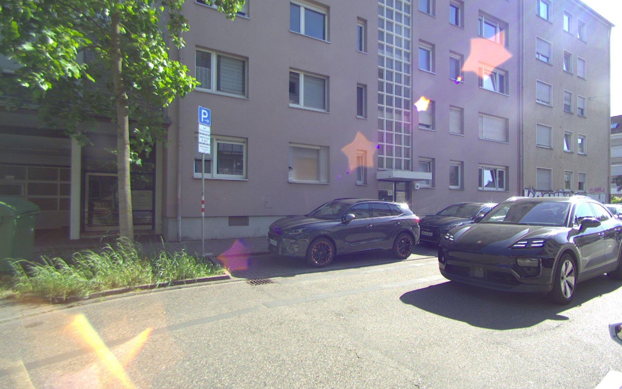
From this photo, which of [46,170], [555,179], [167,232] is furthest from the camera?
[555,179]

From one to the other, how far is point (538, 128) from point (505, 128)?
4168mm

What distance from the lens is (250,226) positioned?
11345mm

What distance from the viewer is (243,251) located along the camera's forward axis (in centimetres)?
871

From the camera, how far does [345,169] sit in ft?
43.7

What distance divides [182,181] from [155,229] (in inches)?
104

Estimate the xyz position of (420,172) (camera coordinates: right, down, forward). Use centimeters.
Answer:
(480, -91, 1402)

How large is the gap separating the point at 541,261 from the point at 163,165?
9784 mm

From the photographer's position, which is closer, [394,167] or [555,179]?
[394,167]

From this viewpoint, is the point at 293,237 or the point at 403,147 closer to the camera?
the point at 293,237

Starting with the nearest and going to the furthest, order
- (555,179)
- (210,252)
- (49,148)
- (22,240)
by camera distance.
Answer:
(22,240) → (210,252) → (49,148) → (555,179)

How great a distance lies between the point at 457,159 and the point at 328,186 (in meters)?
8.42

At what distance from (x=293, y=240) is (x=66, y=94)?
6.10 meters

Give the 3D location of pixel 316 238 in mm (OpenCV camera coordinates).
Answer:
(119, 1026, 7704)

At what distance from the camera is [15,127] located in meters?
9.87

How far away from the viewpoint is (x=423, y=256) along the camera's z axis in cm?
910

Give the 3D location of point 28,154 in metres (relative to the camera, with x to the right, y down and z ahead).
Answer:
(-12.27, -1.68, 14.05)

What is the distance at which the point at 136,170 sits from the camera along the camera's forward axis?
473 inches

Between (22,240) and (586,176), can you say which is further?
(586,176)

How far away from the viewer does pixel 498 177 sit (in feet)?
63.9

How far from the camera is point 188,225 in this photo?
10371 mm

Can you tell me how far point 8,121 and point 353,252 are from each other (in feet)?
35.6

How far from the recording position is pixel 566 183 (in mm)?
23267
